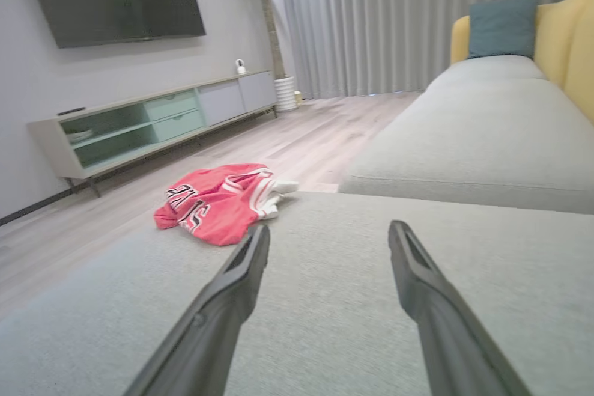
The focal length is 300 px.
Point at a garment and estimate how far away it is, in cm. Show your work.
Pixel: (224, 196)
Opposite edges: (154, 217), (282, 195)
Apparent size = sqrt((282 - 154)^2 + (217 - 195)^2) = 130 px
Real size ≈ 21.7 cm
Distance from the camera = focal length * real size / apparent size = 300 * 21.7 / 130 = 50.1 cm
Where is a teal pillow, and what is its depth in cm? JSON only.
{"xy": [502, 35], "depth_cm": 214.6}
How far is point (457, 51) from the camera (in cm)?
242.3
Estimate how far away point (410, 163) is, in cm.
62.4
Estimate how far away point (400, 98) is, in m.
3.196
